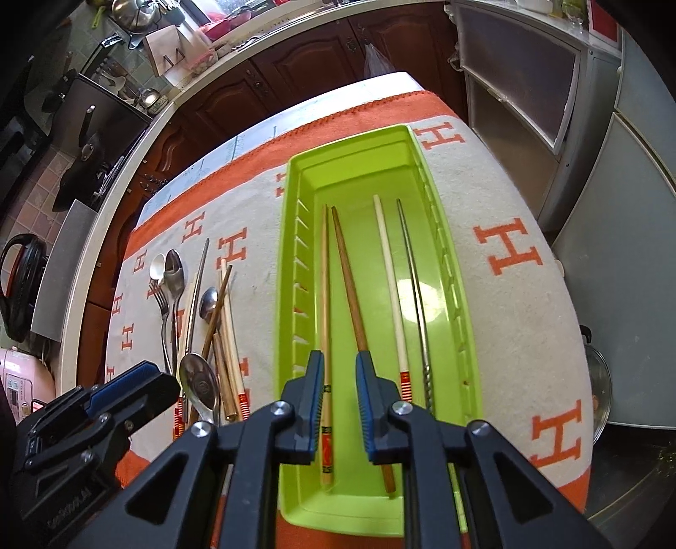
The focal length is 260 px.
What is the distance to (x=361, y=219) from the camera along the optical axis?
0.728 feet

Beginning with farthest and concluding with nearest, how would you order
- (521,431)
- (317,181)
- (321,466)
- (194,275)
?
(194,275)
(317,181)
(321,466)
(521,431)

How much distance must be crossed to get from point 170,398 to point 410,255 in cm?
18.5

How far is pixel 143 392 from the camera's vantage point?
0.309ft

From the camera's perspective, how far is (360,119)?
0.927 feet

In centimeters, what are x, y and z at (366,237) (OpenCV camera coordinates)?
(2.3, -4.6, 21.3)

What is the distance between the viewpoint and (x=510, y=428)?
12.5 cm

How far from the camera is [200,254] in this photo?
0.299 m

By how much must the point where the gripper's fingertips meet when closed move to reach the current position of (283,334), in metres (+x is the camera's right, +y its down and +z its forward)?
(-0.037, -0.009, 0.034)

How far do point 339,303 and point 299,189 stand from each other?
0.367ft

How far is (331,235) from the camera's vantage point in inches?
8.90

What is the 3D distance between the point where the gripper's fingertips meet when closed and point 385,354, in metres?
0.055

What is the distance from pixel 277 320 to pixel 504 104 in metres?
0.823

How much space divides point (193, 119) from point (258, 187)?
0.866 m

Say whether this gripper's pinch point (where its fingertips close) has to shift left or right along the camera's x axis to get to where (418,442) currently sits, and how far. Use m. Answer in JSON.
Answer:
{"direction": "right", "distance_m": 0.022}

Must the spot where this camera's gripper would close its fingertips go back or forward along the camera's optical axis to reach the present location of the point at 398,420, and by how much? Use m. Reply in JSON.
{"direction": "back", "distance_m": 0.055}

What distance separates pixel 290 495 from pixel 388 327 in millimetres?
135

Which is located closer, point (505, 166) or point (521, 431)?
point (521, 431)

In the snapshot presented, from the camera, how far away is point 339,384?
0.586 ft

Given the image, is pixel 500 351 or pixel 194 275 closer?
pixel 500 351

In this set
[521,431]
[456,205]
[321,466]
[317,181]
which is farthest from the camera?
[317,181]

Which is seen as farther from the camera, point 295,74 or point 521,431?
point 295,74

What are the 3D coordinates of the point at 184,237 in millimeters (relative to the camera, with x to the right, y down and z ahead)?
(-231, -81, 332)

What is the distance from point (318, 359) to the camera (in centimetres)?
11.1

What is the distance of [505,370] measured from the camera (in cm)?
14.1

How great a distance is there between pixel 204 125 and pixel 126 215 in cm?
56.0

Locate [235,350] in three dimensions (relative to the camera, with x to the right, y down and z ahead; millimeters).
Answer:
(-96, 55, 222)
